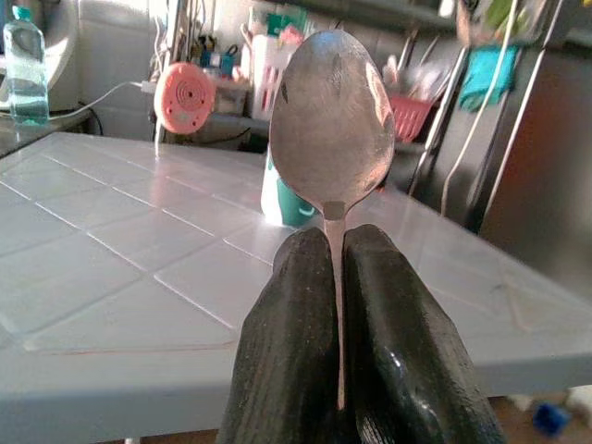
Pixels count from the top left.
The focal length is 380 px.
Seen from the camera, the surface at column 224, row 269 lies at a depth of 14.2 inches.
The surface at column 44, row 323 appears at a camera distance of 9.8 inches.
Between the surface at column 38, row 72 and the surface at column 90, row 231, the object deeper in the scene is the surface at column 38, row 72.
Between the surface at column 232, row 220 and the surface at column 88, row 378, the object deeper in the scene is the surface at column 232, row 220.
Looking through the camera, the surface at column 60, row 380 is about 8.2 inches away.
